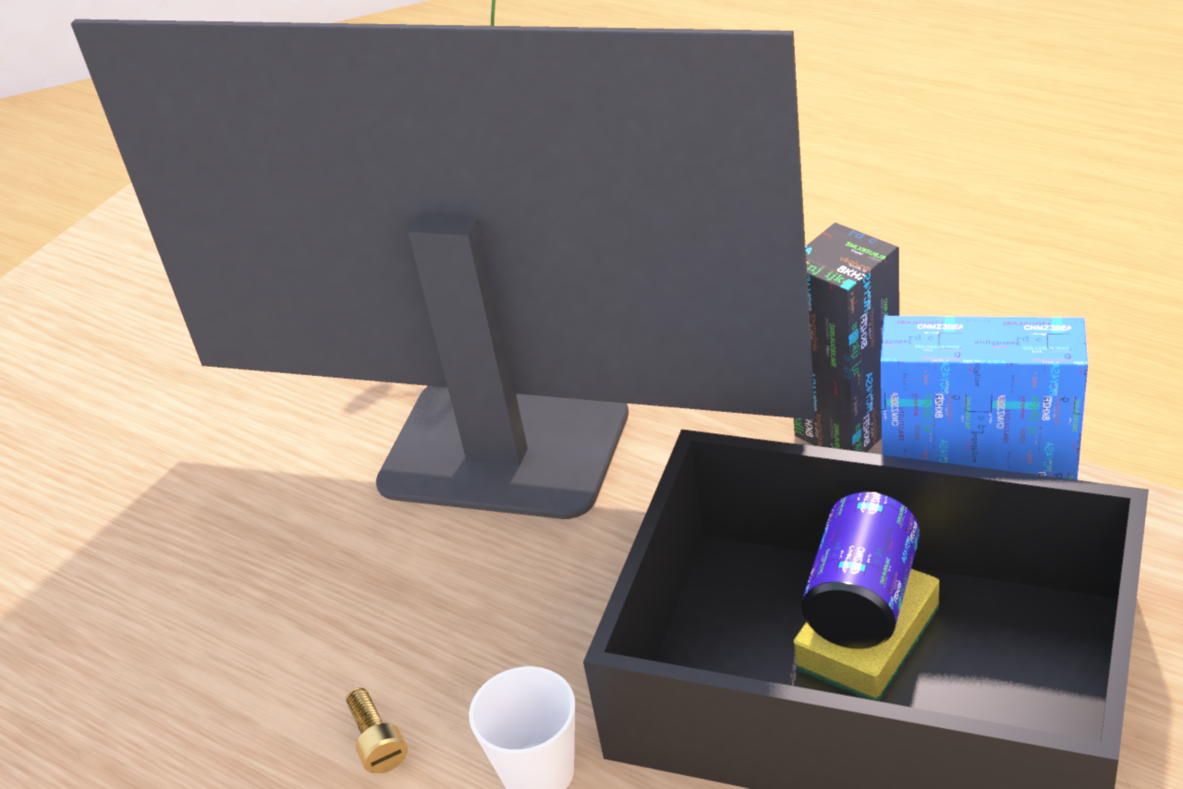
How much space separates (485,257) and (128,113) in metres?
0.337

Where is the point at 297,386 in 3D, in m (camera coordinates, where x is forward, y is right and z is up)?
(1.660, -0.309, 0.008)

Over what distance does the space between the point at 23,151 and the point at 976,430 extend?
2.675 metres

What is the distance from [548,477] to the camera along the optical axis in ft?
4.889

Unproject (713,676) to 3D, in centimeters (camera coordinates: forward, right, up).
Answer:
(114.7, 8.8, -20.5)

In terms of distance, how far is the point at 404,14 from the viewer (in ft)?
12.040

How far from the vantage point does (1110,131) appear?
115.23 inches

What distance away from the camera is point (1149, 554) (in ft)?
4.379

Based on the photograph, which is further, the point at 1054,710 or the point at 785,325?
the point at 785,325

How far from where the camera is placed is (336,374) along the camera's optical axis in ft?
5.025

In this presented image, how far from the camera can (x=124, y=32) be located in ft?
4.341

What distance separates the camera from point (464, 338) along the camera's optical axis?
1.414 m

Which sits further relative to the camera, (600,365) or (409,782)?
(600,365)

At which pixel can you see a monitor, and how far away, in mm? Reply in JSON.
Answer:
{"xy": [478, 226], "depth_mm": 1352}

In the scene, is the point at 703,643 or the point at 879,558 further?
the point at 703,643

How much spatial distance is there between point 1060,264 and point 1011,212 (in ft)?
0.557

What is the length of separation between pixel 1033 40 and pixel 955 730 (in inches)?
95.09

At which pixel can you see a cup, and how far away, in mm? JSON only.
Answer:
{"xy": [525, 723], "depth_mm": 1255}

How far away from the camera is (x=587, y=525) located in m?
1.450
